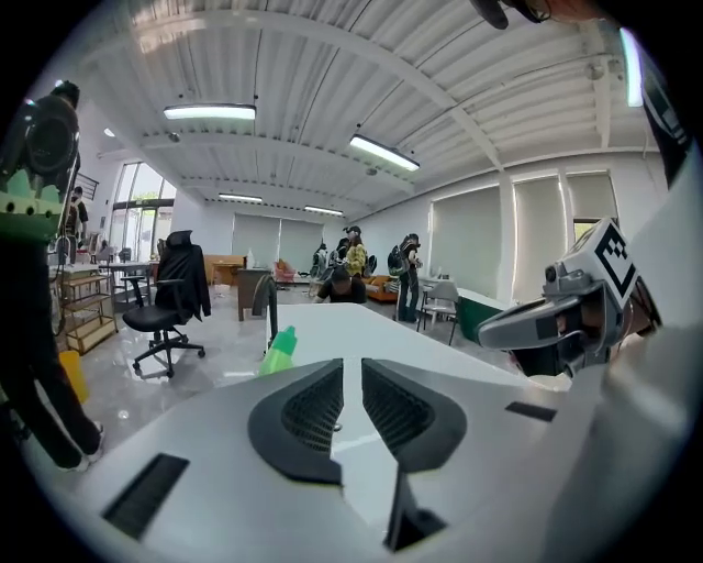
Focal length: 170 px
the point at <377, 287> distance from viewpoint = 13.1 feet.
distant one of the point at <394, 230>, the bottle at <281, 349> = The point at <394, 230>.
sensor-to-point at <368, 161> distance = 9.0 feet.
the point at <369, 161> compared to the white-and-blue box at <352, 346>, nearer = White-and-blue box not found.
